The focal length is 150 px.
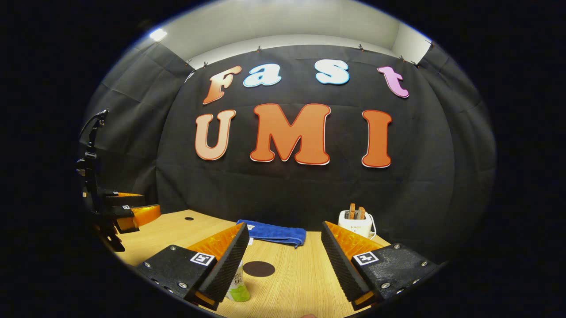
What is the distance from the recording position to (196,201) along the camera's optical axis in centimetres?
65.7

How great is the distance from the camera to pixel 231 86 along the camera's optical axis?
0.708 m

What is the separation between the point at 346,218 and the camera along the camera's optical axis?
41.5 cm

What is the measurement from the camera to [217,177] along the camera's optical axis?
63.2cm

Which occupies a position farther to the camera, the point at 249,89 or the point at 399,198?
the point at 249,89

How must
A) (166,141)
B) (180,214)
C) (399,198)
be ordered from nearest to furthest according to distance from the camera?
(399,198) < (180,214) < (166,141)

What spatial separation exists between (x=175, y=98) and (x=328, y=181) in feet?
4.331

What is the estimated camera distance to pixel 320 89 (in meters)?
0.573

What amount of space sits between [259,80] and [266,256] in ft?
3.029

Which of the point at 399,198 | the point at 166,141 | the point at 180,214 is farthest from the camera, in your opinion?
the point at 166,141

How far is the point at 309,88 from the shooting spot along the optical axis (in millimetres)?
588

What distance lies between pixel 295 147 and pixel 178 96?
3.617ft

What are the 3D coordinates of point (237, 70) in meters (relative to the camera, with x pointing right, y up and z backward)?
(-0.318, 0.720, -0.749)

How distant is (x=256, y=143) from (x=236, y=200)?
0.307 meters

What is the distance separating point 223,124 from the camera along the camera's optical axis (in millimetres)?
653

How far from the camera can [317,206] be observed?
20.91 inches

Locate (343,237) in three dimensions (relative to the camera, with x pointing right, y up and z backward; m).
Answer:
(0.052, -0.074, -0.100)

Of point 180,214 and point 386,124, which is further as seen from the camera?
point 180,214

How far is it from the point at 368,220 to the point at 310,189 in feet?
0.850

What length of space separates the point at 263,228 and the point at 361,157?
1.657 ft

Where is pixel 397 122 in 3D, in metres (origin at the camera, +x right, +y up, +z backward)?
(0.514, 0.204, -0.463)

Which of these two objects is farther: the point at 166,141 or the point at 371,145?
the point at 166,141

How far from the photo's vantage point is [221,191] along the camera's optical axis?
2.040 feet
